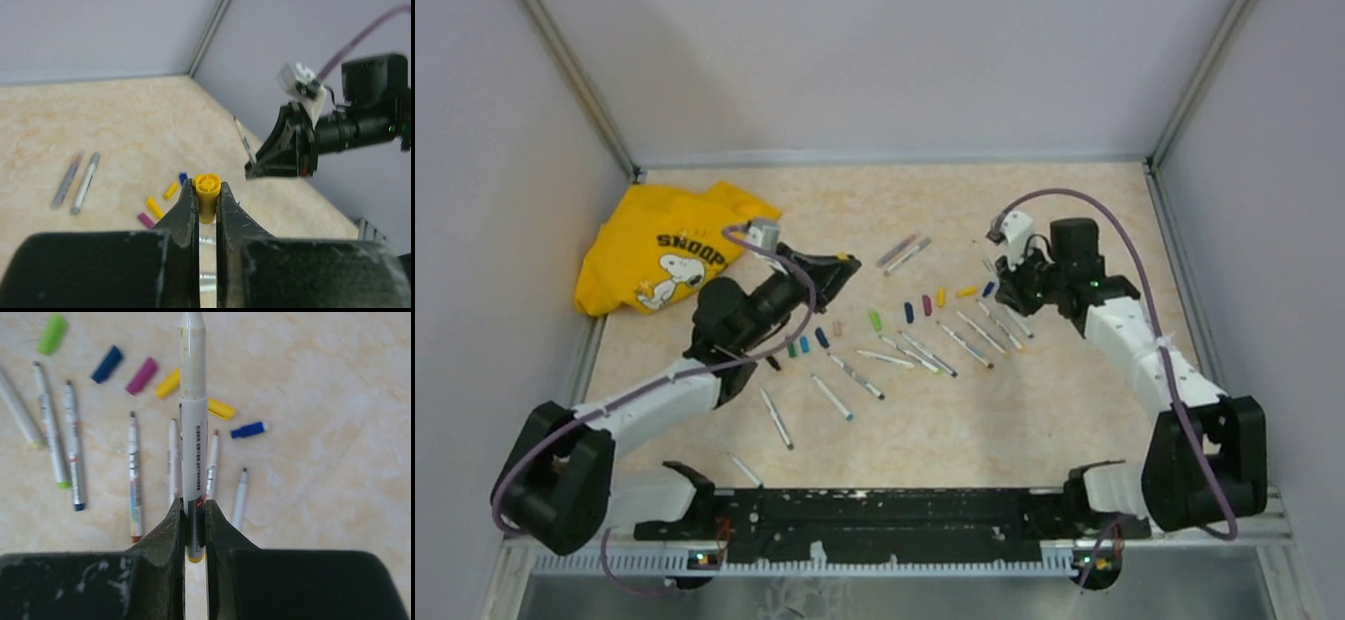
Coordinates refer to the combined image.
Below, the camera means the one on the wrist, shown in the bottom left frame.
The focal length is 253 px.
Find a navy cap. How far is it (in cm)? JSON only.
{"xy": [107, 364], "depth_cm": 25.3}
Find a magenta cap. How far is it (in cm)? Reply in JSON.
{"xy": [141, 376], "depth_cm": 25.5}
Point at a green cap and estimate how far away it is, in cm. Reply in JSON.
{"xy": [52, 335], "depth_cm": 25.2}
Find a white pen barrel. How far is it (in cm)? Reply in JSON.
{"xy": [193, 408], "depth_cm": 8.4}
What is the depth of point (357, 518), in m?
0.274
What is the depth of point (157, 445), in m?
0.265
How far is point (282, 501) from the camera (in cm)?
27.0
